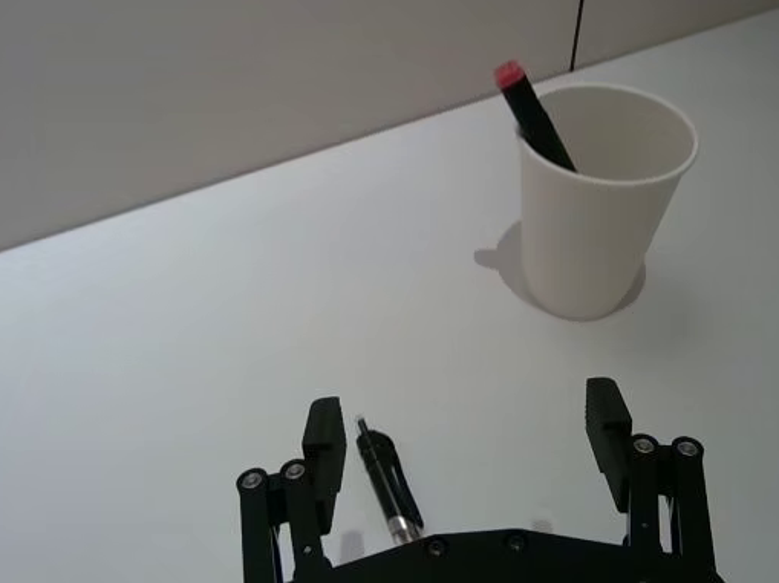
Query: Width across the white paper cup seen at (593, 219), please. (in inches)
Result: roughly 2.8 inches
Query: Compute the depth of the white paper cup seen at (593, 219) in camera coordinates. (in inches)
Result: roughly 10.9 inches
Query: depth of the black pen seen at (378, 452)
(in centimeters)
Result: roughly 27.5 centimeters
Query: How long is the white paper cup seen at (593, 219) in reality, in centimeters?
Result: roughly 12.5 centimeters
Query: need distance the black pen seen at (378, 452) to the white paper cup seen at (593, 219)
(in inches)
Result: roughly 5.7 inches
